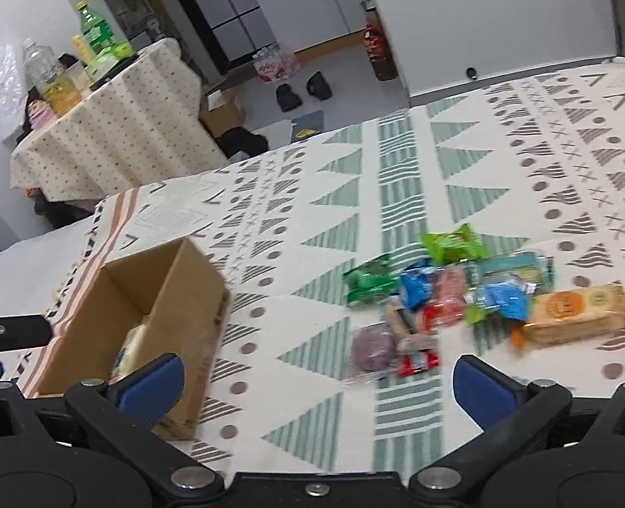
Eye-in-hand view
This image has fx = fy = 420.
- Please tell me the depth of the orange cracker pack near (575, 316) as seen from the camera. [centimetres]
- about 26.9 cm
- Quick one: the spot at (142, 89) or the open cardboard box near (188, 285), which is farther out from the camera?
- the spot at (142, 89)
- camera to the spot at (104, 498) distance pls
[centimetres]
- about 4.7 cm
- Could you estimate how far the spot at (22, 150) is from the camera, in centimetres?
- about 87.4 cm
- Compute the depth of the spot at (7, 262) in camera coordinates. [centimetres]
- about 105.5 cm
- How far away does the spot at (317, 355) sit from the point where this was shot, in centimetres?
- about 38.3 cm
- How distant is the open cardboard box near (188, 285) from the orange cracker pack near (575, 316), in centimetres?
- about 35.9 cm
